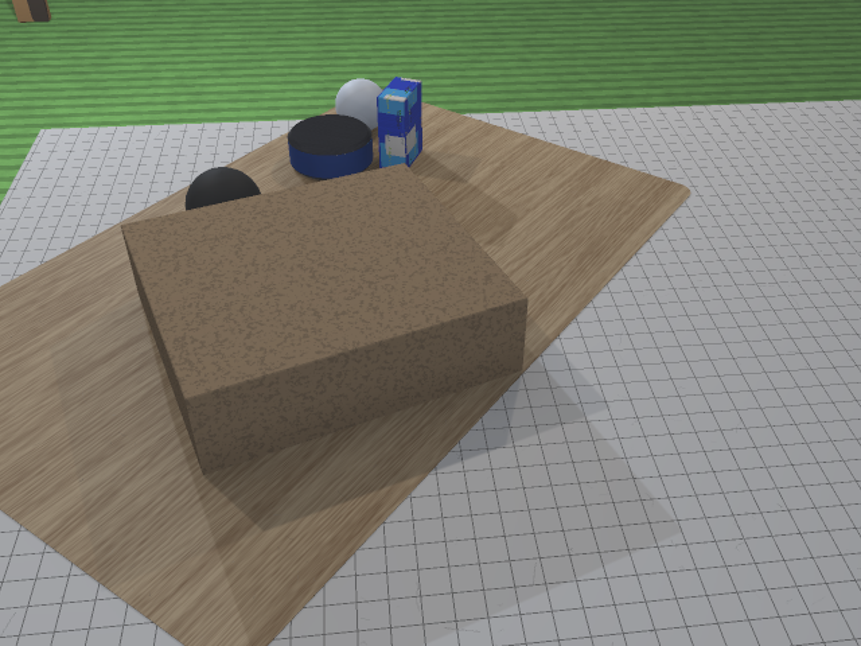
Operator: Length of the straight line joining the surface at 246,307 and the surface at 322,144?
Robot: About 12.2 inches
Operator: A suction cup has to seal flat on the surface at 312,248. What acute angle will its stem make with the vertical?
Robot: About 0°
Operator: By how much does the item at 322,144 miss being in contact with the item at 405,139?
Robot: About 0.4 inches
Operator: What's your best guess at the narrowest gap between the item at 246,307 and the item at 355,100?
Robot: About 7.2 inches
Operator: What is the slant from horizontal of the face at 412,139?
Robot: About 90°
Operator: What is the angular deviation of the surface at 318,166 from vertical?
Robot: About 0°
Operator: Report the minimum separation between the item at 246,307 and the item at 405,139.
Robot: About 4.2 inches
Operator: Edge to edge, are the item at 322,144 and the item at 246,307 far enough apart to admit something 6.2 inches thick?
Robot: Nope
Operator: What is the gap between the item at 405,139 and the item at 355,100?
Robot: About 1.1 inches
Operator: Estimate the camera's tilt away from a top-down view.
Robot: About 51°
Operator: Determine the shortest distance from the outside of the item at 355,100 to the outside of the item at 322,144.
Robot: About 0.4 inches
